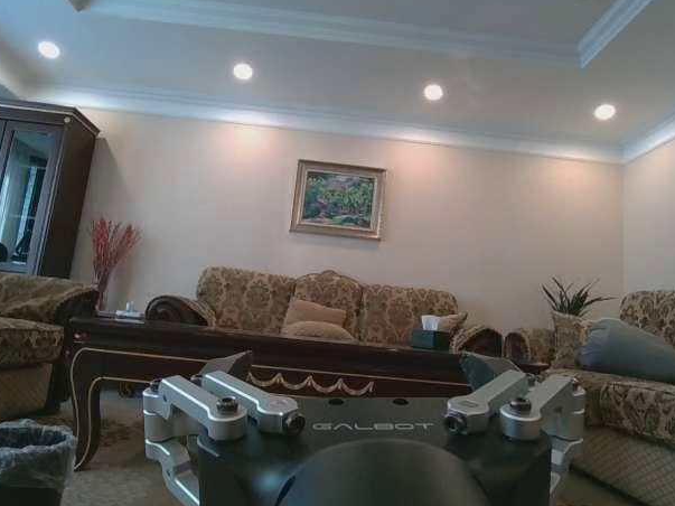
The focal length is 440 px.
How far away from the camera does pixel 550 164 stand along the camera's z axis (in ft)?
13.261

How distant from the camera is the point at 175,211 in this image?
3799mm

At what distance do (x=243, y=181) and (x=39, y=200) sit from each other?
5.169ft

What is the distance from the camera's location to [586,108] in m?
3.590

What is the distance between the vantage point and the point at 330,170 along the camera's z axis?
391.5 centimetres

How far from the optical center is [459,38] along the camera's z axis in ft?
10.001

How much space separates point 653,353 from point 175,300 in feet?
8.553

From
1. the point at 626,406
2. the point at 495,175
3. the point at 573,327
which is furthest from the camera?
the point at 495,175

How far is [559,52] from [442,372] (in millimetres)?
2652

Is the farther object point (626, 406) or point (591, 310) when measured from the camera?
point (591, 310)

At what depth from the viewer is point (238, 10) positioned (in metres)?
3.006

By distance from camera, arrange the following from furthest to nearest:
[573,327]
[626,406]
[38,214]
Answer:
[38,214] > [573,327] > [626,406]

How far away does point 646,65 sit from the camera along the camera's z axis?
3.002 m

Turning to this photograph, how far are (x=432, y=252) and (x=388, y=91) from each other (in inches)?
55.36

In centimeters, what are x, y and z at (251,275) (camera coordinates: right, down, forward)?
(-67.7, 18.2, 344.5)

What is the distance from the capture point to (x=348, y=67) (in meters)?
3.359

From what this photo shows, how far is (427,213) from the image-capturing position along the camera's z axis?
3898 mm

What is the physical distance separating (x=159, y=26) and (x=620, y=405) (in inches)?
137.22

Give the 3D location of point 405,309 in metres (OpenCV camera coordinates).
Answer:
(0.528, 0.440, 3.400)

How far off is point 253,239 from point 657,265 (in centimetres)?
333.1

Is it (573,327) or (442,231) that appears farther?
(442,231)

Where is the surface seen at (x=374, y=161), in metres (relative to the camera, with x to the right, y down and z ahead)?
(0.332, -0.821, 3.967)

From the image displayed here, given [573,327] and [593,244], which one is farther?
[593,244]
